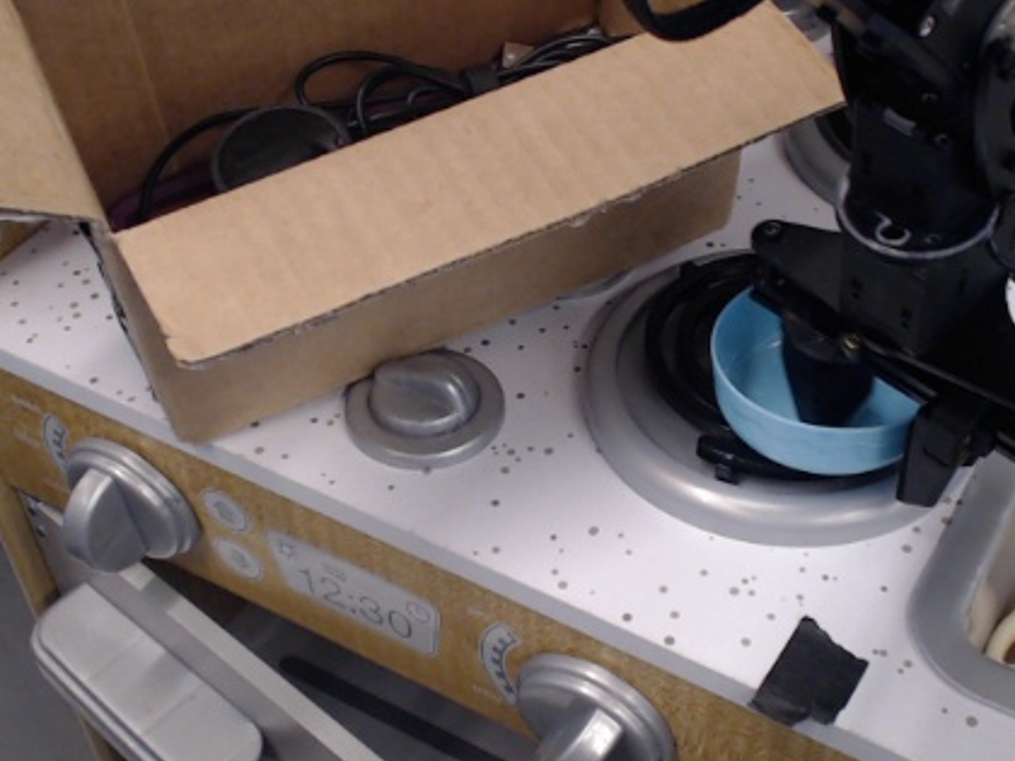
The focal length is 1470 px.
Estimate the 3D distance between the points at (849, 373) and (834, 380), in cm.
0.9
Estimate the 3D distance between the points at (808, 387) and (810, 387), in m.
0.001
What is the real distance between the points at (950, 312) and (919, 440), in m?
0.04
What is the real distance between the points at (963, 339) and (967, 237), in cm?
4.5
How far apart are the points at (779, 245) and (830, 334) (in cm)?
3.0
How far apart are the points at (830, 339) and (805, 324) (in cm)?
0.9
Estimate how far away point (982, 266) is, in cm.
39.4
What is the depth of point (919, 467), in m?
0.43
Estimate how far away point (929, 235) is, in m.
0.36
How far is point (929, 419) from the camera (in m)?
0.41
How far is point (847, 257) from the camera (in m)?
0.39
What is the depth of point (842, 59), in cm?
34.2
